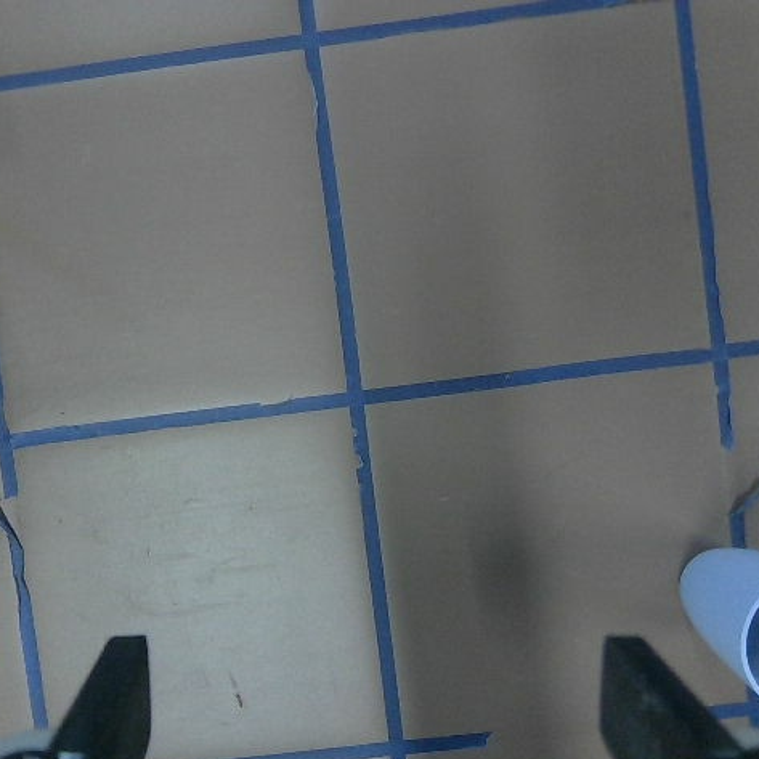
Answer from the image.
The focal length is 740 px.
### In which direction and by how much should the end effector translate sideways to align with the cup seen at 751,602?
22.2cm to the right

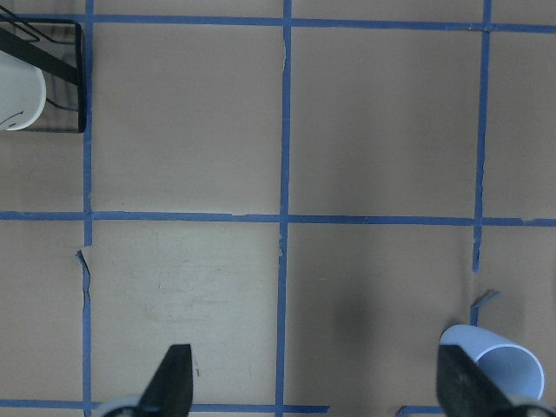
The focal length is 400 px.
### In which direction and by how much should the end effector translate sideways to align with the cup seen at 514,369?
24.0cm to the right

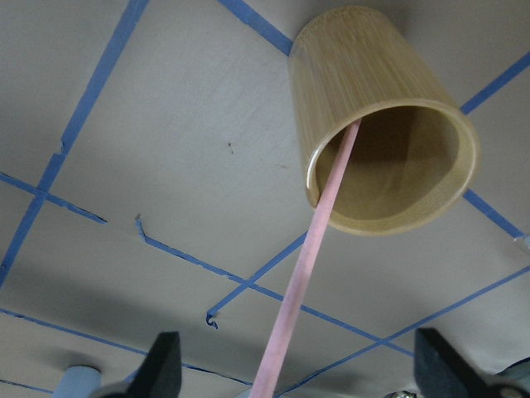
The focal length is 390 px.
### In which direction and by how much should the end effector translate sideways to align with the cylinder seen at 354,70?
3.0cm to the right

